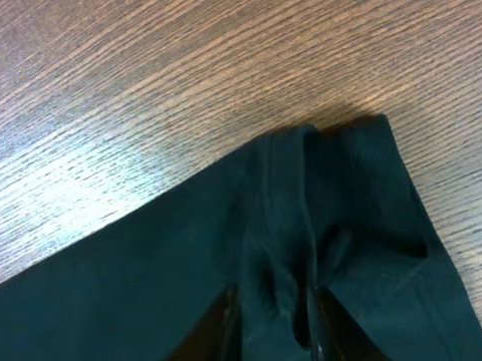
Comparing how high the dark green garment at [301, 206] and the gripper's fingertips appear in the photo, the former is higher.
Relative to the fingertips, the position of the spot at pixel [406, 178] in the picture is higher.
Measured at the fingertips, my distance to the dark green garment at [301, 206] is 5.5 centimeters.
